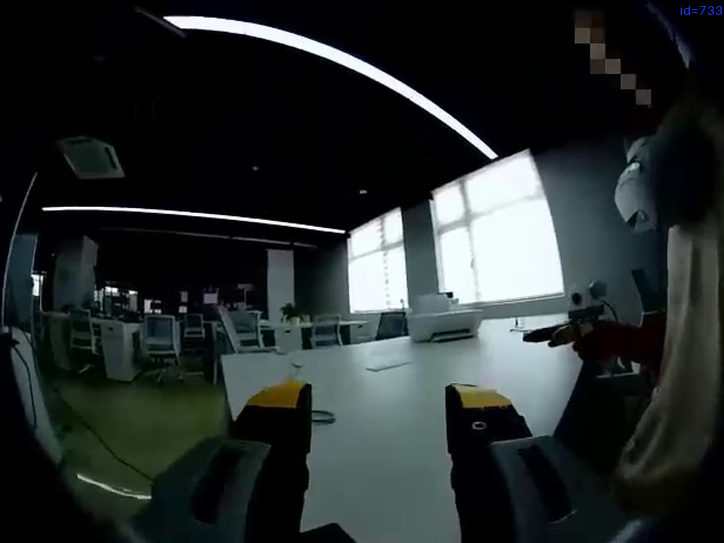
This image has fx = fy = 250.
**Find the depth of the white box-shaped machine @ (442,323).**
1.35 m.

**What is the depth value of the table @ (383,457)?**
0.25 m.

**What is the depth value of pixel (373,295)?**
4.71 m.

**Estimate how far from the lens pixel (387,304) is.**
4.36 m.

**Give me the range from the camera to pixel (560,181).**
1.98 m.

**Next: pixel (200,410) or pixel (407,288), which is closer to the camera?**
Pixel (200,410).

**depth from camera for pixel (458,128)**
1.97 m.

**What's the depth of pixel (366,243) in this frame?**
4.96 m.

